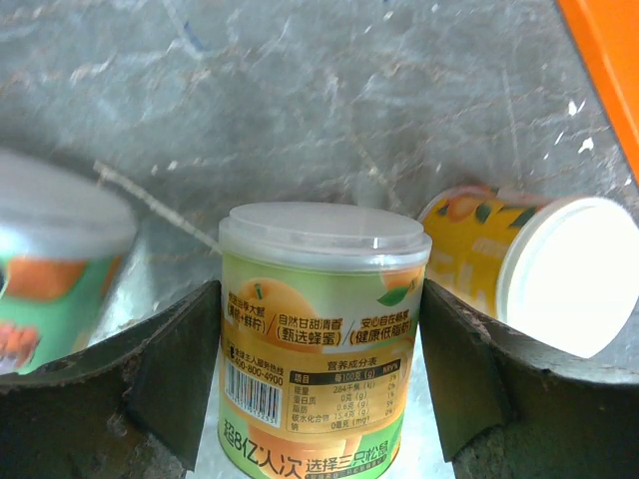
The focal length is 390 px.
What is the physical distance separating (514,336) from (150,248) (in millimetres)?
137

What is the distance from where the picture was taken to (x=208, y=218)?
166mm

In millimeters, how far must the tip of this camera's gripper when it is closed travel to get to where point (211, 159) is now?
70

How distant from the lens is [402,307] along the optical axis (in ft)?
0.370

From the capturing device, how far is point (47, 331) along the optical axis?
0.104 meters

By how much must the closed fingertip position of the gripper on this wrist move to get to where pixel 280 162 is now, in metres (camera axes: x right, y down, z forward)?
(-0.017, -0.053, 0.021)

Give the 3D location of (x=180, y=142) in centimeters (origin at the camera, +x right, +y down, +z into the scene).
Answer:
(-5.8, -3.9, 15.6)

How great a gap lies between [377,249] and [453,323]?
1.13 inches

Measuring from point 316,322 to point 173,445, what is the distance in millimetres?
48

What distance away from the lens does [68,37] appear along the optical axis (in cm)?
13.7

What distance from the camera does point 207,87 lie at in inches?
6.10

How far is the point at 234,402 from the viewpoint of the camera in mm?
116

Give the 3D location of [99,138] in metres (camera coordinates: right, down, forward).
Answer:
(-0.086, -0.038, 0.146)

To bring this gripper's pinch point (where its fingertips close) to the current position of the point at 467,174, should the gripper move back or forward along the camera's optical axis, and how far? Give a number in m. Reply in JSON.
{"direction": "forward", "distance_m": 0.054}

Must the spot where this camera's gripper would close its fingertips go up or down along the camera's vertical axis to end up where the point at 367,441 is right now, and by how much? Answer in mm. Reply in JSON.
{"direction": "down", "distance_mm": 40}

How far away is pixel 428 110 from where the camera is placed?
0.619ft

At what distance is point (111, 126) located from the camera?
0.482 feet

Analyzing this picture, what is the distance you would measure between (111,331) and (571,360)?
0.538 ft

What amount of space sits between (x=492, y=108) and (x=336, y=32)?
3.57 inches

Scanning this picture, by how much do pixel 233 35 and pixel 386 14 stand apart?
6.9 cm

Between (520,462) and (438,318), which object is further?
(438,318)

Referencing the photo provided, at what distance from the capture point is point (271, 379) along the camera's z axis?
0.350 ft

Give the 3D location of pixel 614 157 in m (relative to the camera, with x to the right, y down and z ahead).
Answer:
(0.177, -0.050, 0.236)

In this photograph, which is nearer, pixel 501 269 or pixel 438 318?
pixel 438 318

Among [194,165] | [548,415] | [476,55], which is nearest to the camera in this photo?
[548,415]

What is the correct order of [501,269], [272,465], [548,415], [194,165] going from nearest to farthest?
1. [548,415]
2. [272,465]
3. [501,269]
4. [194,165]

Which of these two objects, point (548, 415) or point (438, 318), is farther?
point (438, 318)
